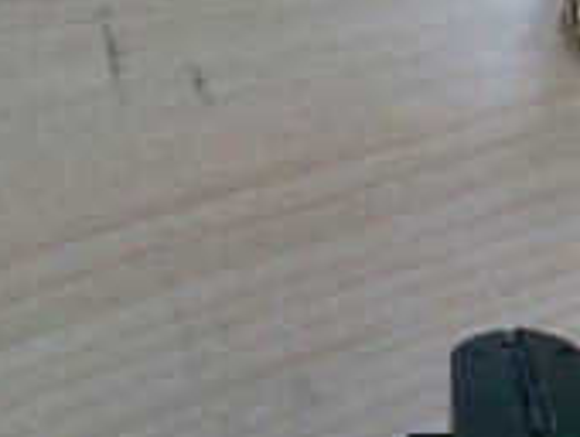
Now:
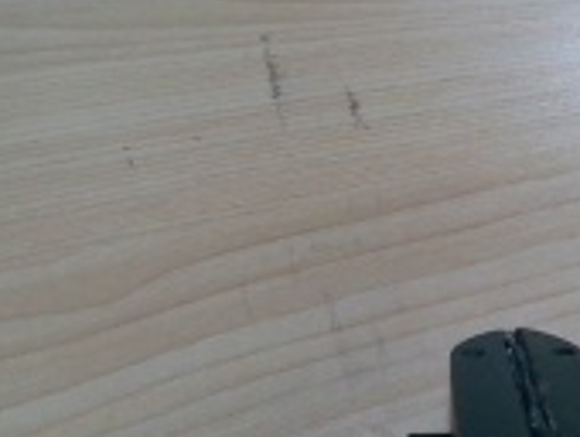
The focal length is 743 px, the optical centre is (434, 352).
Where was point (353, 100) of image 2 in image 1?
[198, 75]
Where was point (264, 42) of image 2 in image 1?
[102, 17]
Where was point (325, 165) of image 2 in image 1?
[168, 145]
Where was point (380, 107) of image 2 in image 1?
[227, 81]
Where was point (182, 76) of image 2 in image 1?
[12, 57]
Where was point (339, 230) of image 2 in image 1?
[182, 213]
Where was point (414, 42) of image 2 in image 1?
[264, 11]
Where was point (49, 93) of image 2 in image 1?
out of view
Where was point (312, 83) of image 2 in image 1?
[154, 59]
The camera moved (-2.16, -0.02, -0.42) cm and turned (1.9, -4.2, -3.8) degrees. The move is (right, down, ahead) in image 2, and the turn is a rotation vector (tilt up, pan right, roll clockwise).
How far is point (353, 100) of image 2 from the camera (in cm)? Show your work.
Match in image 1: (198, 75)
Lens distortion: small
Without the rotation = (198, 75) rotated by (-1.9, 4.2, 3.8) degrees = (276, 95)
Parallax in x = 276 − 353 = -77 px
Pixels from centre = 276 − 434 = -158 px
Depth = (focal length × move right − pixels from centre × move ahead) / parallax = (743 × (-2.16) − (-158) × (-0.42)) / (-77) = (-1604.88 − 66.36) / (-77) = -1671.24 / (-77) = 21.7 cm
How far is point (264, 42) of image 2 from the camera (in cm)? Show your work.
Match in image 1: (102, 17)
Lens distortion: small
Without the rotation = (102, 17) rotated by (-1.9, 4.2, 3.8) degrees = (190, 37)
Parallax in x = 190 − 264 = -74 px
Pixels from centre = 190 − 434 = -244 px
Depth = (focal length × move right − pixels from centre × move ahead) / parallax = (743 × (-2.16) − (-244) × (-0.42)) / (-74) = (-1604.88 − 102.48) / (-74) = -1707.36 / (-74) = 23.1 cm
